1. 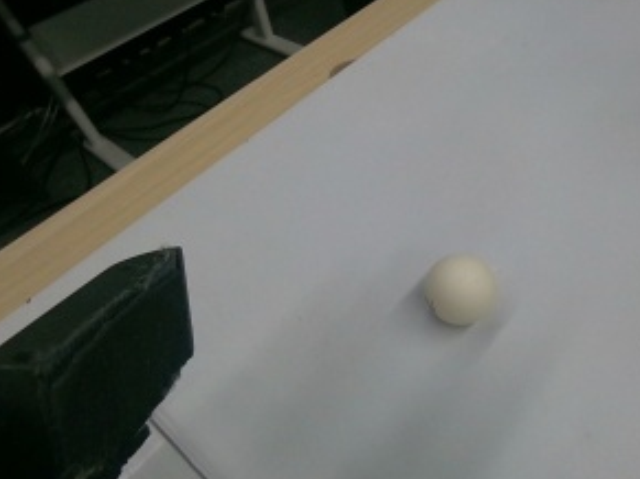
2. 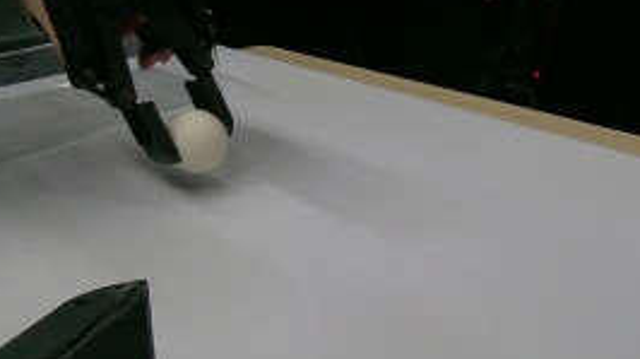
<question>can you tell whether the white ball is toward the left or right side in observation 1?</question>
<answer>right</answer>
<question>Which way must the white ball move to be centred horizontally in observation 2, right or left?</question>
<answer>right</answer>
